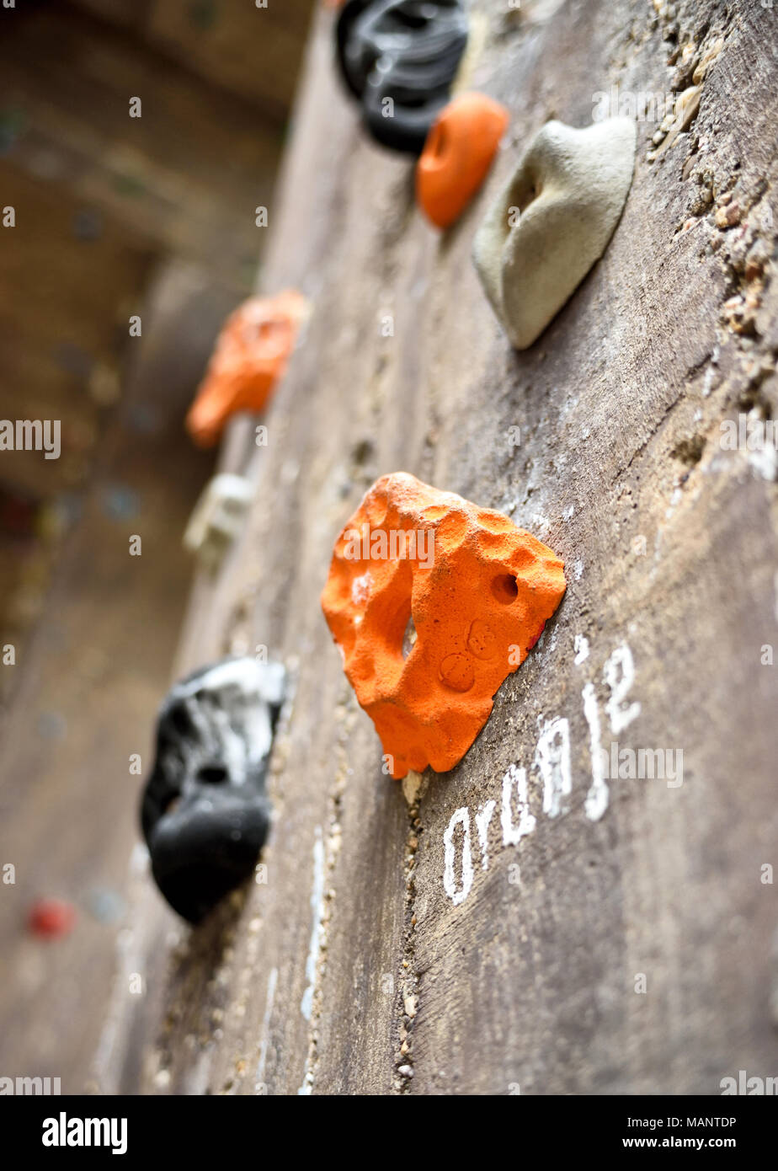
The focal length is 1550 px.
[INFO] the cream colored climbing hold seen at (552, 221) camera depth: 62 cm
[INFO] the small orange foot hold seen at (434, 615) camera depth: 58 cm
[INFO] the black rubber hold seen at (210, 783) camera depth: 84 cm
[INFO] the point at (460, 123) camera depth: 81 cm
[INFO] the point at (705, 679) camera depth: 48 cm
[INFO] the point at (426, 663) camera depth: 59 cm
